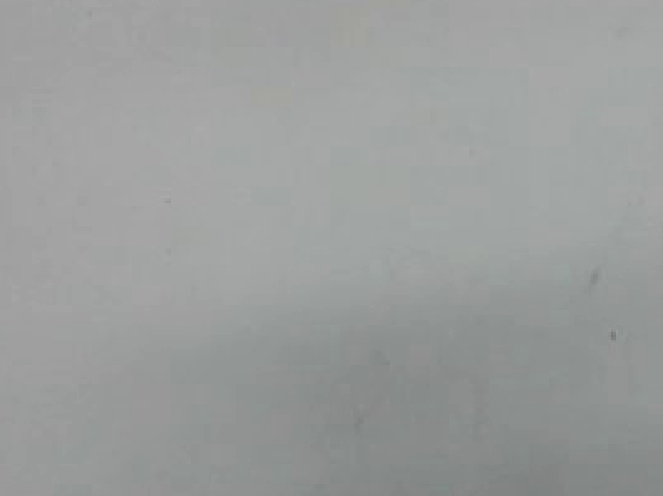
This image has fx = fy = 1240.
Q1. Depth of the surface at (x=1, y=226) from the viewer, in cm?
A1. 27.1 cm

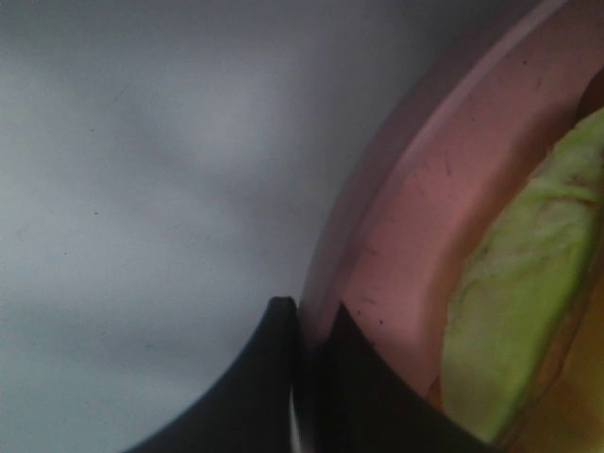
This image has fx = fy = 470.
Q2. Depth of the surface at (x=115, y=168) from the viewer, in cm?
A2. 19.2 cm

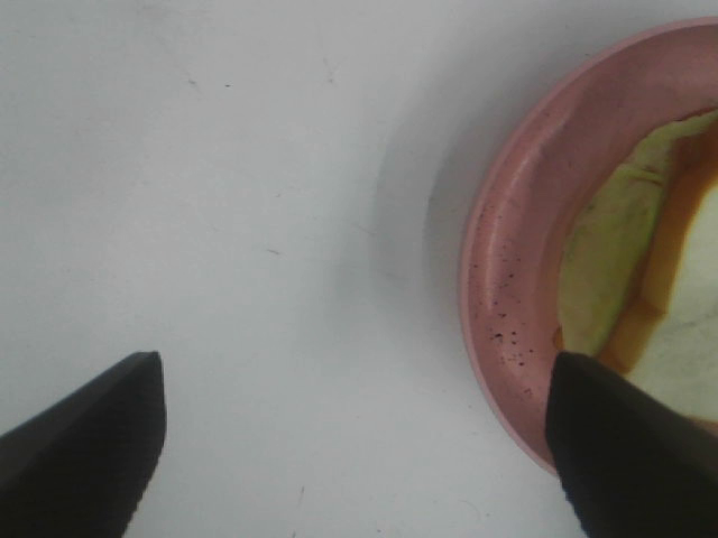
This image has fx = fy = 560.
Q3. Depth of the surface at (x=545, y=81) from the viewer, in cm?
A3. 25.5 cm

